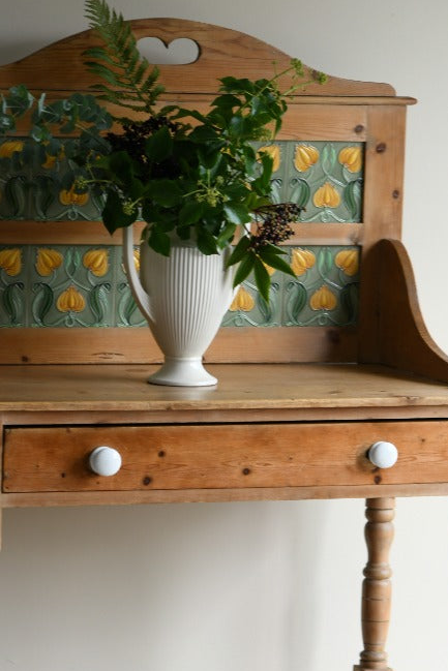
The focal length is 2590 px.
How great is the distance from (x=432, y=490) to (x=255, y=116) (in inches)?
30.5

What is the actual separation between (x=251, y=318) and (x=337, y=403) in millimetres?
855

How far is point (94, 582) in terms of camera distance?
5616mm

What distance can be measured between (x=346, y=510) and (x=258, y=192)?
1.20 metres

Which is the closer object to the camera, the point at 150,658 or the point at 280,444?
the point at 280,444

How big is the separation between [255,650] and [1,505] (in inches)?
58.5

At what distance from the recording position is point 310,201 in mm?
5504

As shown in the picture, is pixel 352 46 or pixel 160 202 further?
pixel 352 46

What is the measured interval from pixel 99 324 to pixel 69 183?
1.34ft

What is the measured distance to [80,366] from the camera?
17.3ft

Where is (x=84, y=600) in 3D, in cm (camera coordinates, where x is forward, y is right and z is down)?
(561, -30, 58)

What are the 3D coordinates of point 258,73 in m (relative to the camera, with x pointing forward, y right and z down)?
(5.39, 0.07, -0.54)

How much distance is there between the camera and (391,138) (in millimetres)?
5541

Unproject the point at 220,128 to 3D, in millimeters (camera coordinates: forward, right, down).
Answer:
(4804, -6, -382)

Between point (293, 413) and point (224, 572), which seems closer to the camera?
point (293, 413)

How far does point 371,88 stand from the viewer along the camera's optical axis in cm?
550

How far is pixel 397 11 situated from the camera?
574 centimetres

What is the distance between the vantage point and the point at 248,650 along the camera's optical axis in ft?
19.0

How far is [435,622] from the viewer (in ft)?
19.6

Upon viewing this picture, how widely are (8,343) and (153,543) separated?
0.67 meters

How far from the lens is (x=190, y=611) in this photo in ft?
18.8
